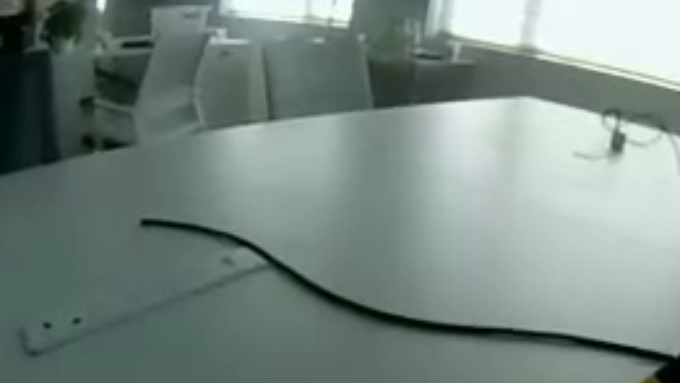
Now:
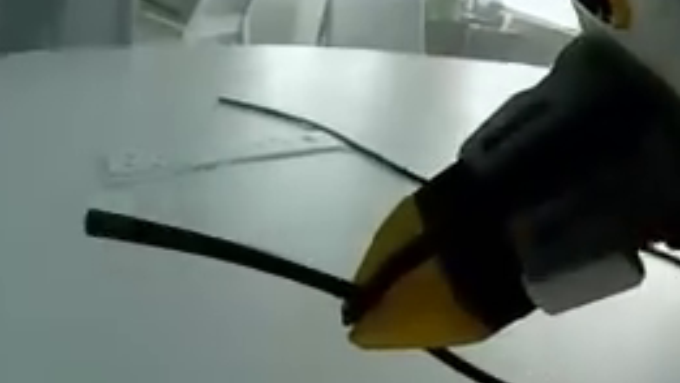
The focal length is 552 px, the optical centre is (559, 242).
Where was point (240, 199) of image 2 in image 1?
[157, 360]
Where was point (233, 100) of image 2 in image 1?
[156, 220]
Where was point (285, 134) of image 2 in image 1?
[206, 258]
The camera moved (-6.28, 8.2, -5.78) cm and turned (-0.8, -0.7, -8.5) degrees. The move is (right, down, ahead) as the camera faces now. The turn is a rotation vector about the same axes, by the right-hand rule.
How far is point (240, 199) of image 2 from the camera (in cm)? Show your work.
In image 1: (157, 360)
Lens distortion: too large to triangulate
Depth by eye ≈ 43.2 cm
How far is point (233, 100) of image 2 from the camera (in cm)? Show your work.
In image 1: (156, 220)
Lens distortion: too large to triangulate
Depth by eye ≈ 65.9 cm
